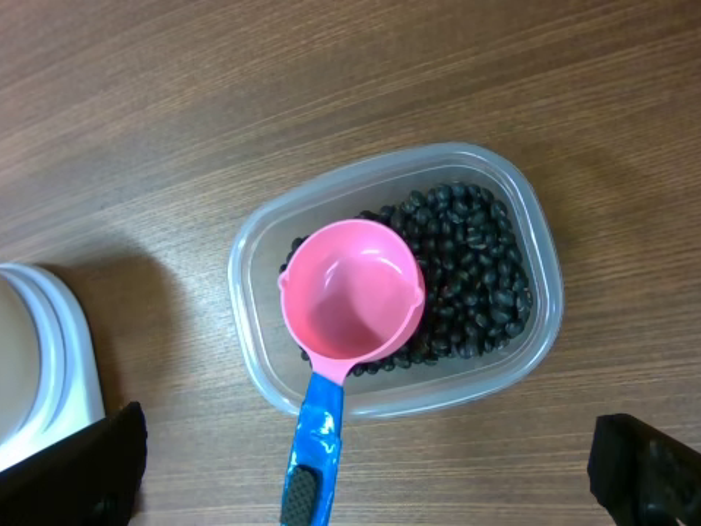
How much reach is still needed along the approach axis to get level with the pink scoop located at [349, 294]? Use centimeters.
About 16.2 centimeters
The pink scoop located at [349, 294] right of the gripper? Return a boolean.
False
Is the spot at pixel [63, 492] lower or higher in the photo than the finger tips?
Lower
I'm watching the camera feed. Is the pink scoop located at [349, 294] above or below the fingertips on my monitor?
Above
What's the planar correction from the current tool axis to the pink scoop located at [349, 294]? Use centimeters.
Left: 1.6 centimeters / down: 5.6 centimeters
